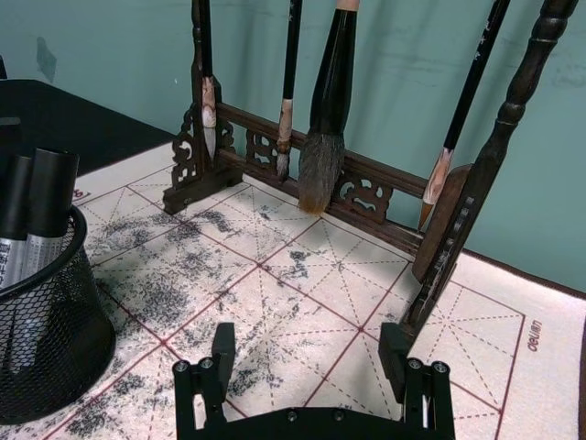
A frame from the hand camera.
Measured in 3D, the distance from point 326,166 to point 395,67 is 0.15 metres.
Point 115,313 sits 0.26 metres from the camera.
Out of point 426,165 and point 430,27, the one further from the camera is point 426,165.
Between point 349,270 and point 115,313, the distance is 0.19 metres.
